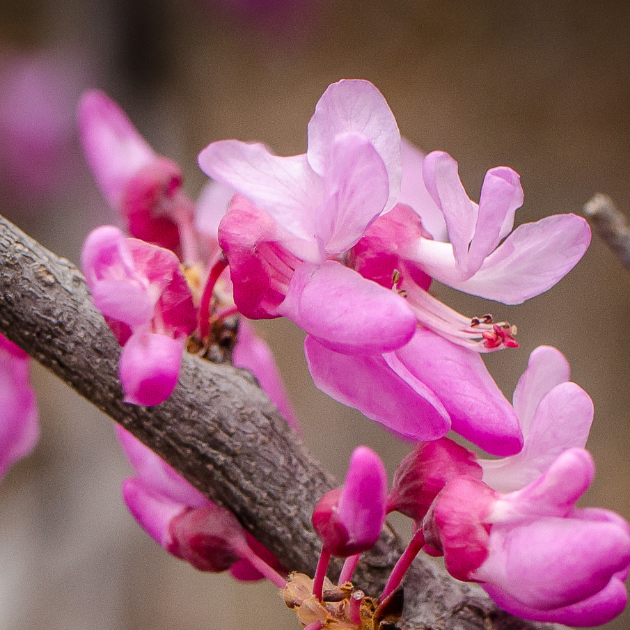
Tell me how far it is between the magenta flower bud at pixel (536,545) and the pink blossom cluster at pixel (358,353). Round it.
1 cm
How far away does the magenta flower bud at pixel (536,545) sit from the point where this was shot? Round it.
4 cm
